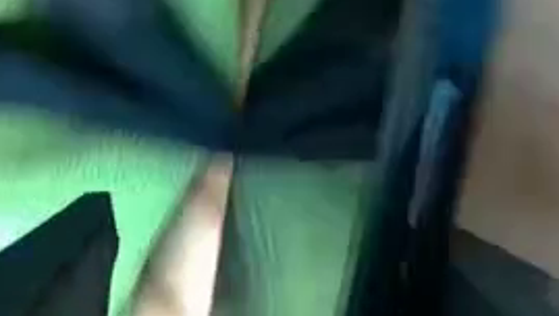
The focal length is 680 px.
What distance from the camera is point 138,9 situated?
0.140 metres

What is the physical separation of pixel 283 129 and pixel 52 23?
5.8 cm

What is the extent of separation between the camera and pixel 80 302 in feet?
0.256

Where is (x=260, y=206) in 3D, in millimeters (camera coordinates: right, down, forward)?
(-4, 10, 137)

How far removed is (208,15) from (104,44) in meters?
0.025

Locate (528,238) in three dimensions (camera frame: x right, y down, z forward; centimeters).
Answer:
(3.8, 1.2, 11.4)

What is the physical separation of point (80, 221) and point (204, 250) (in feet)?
0.250

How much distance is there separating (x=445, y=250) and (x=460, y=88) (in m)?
0.020

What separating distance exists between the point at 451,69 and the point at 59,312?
0.181ft

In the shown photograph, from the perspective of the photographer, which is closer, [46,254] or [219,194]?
[46,254]

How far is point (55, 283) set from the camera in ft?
0.227

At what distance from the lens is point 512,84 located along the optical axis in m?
0.113

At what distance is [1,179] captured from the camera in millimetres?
198

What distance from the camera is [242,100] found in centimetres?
15.0

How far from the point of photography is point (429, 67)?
0.286 feet

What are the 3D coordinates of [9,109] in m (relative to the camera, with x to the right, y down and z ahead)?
(-0.060, -0.011, 0.143)

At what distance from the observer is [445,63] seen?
0.287 ft

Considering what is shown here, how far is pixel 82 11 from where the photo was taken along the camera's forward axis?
0.139 m

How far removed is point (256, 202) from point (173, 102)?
0.098 feet
